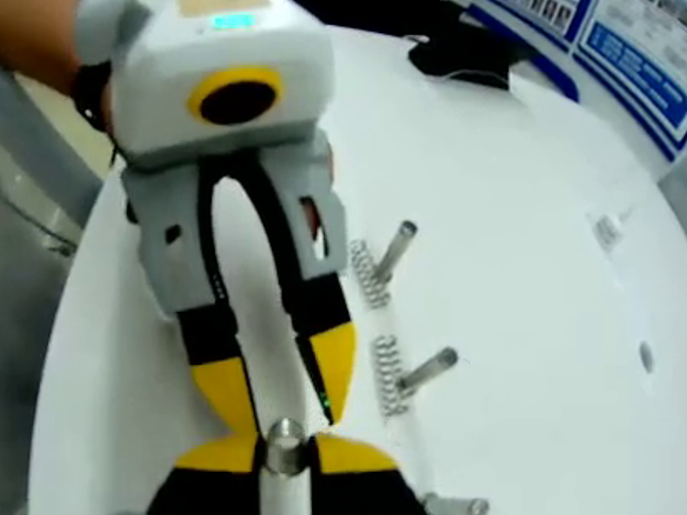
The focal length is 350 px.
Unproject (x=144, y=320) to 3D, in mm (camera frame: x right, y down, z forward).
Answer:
(-129, 41, 200)

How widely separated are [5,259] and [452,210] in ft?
1.307

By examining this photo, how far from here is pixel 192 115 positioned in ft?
0.295

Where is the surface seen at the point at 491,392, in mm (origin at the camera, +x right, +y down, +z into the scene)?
(112, 97, 231)

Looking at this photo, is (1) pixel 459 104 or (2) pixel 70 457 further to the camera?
(1) pixel 459 104

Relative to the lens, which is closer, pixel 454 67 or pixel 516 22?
pixel 454 67

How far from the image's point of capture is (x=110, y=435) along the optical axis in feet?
0.501

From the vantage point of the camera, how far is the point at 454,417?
8.42 inches

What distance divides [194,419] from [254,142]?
15.6cm

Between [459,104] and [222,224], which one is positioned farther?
[459,104]

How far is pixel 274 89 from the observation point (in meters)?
0.091

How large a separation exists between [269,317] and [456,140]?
1.079 feet

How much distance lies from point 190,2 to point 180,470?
12.1cm

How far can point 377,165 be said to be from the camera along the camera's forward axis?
342mm

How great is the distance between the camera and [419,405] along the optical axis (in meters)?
0.214

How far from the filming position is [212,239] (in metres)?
0.138

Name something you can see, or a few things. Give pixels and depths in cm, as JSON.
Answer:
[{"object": "white table", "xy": [549, 294], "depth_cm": 30.3}]

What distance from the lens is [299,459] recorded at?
11.4 centimetres
